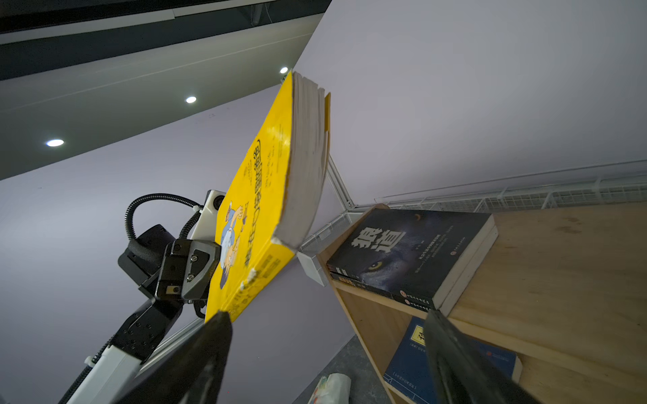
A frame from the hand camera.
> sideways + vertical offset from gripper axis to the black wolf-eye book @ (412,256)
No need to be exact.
Right: 11 centimeters and down: 11 centimeters.
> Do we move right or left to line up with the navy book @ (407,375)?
Right.
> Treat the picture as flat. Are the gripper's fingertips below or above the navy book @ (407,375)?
Above.
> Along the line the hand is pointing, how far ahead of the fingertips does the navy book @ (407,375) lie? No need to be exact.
Approximately 16 centimeters.
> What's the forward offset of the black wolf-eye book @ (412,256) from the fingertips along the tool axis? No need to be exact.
Approximately 16 centimeters.
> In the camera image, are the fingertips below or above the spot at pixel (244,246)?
Below.
